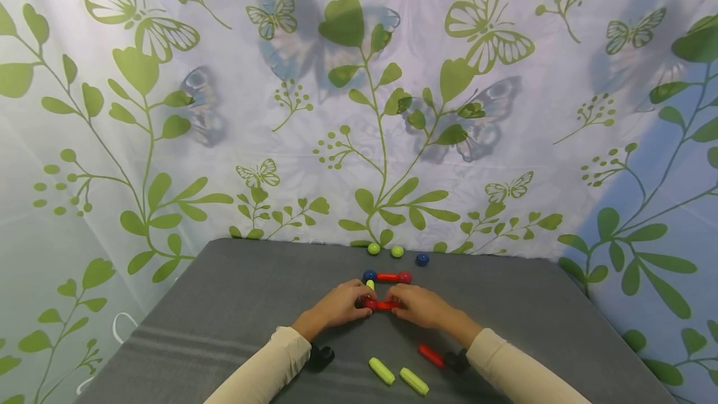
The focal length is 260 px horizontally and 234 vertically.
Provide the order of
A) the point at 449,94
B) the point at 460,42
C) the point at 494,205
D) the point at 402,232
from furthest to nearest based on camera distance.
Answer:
1. the point at 402,232
2. the point at 494,205
3. the point at 449,94
4. the point at 460,42

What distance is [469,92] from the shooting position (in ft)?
1.70

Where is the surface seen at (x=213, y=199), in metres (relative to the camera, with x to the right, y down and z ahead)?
(-0.384, -0.012, 0.714)

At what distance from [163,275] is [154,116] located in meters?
0.42

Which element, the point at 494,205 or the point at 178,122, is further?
the point at 494,205

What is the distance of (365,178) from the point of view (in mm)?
648

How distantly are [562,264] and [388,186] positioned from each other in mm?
579

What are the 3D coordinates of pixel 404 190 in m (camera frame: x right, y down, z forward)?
(0.124, -0.034, 0.650)

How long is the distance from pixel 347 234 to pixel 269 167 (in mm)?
300

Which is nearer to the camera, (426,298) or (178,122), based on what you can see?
(426,298)

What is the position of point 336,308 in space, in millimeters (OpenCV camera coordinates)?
(-34, 219, 491)

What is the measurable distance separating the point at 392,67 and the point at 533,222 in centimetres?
57.1

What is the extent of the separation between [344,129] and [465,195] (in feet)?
1.12

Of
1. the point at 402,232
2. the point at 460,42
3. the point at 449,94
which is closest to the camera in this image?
the point at 460,42

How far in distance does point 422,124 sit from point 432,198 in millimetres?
205

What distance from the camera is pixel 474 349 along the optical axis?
1.346ft

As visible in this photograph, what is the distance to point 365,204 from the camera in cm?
69.2

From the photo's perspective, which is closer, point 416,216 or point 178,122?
point 178,122

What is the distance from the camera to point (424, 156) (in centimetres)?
60.7

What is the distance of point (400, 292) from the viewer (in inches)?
21.03

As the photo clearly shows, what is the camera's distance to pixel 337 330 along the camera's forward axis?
549mm

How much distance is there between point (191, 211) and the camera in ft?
2.29

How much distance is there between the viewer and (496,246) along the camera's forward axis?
765mm
